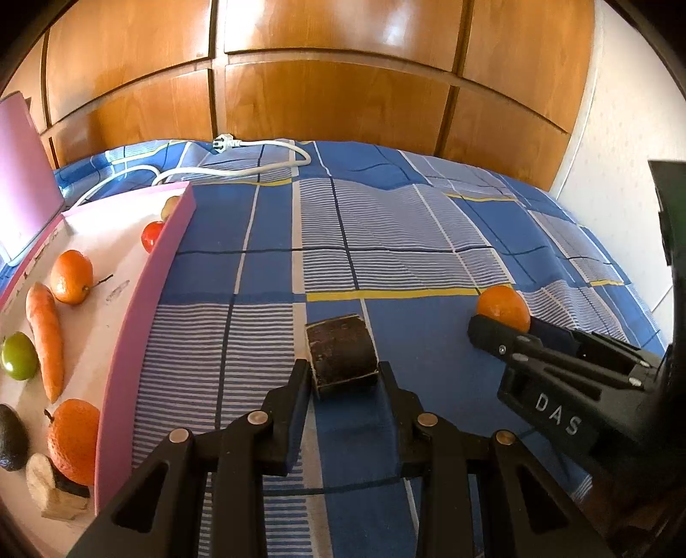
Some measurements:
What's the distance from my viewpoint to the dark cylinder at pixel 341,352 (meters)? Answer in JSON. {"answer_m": 0.104}
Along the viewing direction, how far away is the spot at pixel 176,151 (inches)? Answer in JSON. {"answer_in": 11.5}
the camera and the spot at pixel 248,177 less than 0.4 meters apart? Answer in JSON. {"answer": true}
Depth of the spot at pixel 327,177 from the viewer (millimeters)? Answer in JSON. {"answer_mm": 260}
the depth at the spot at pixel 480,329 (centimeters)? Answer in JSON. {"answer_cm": 13.7}
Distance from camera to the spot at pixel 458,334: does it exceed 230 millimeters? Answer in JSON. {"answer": false}
